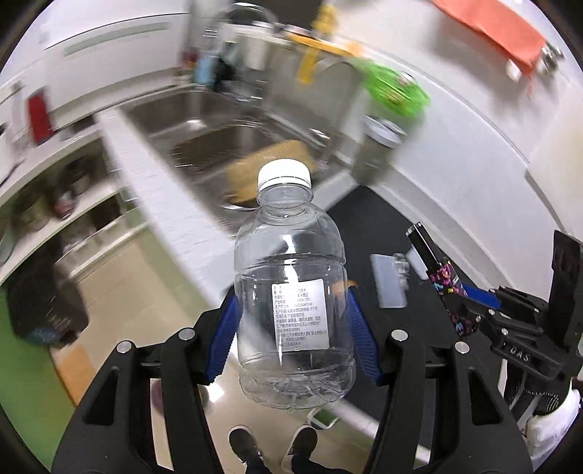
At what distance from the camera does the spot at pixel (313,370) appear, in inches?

roughly 2.9 inches

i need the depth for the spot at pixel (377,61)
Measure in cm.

roughly 41.4 centimeters

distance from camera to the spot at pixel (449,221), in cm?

roughly 51.0 centimeters

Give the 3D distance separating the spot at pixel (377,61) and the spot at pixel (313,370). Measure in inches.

roughly 25.2 inches

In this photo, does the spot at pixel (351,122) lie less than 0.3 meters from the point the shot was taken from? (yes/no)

no

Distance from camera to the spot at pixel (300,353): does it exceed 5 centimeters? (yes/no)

yes

